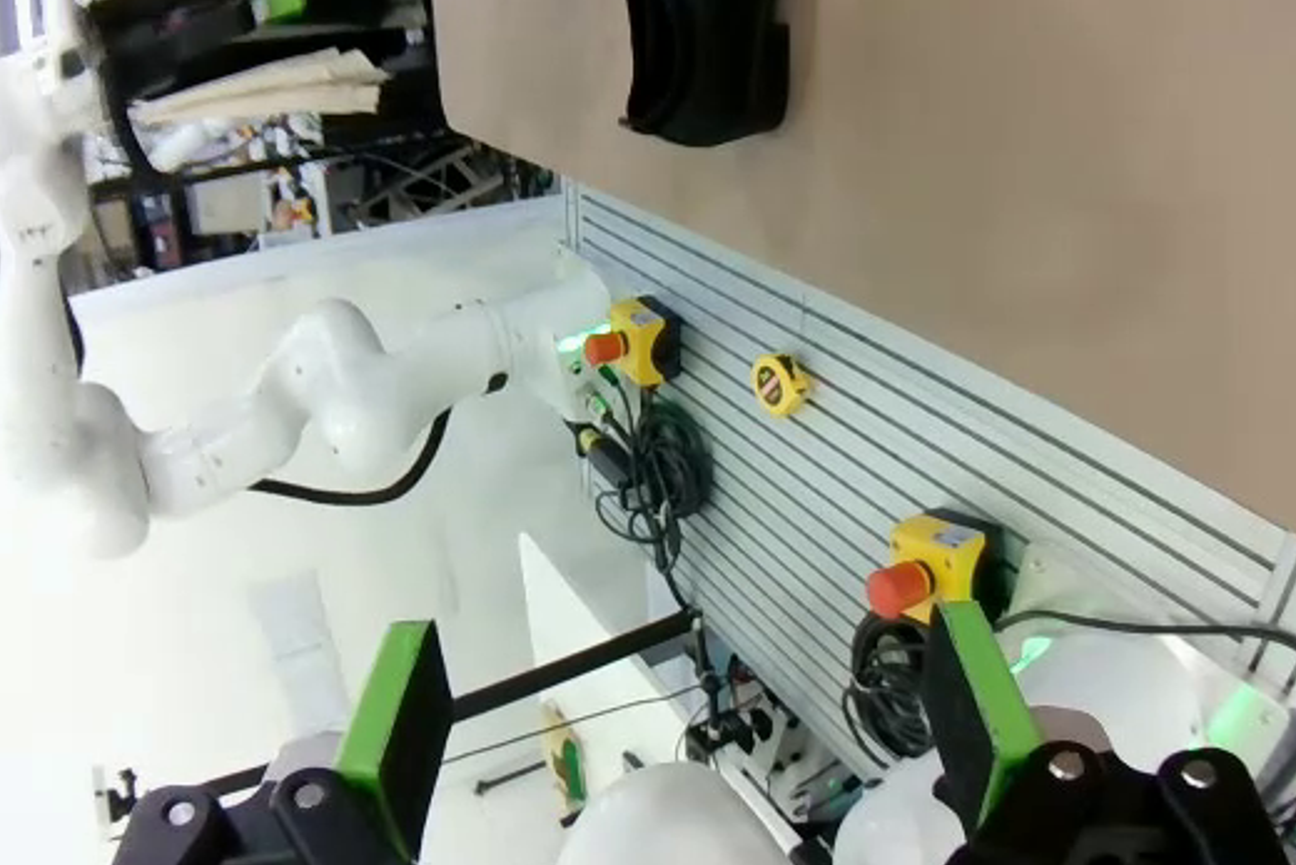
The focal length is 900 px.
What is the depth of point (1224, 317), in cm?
33.6
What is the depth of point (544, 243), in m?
2.307
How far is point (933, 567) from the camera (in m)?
0.661
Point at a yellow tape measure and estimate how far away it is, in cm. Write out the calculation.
Position in the image: (778, 377)
Edge pixels: (766, 355), (794, 410)
Apparent span = √((794 − 766)² + (410 − 355)²) = 62 px
Physical span ≈ 6.0 cm
Distance from the camera = focal length × physical span ÷ apparent span = 900 × 6.0 ÷ 62 = 87.1 cm
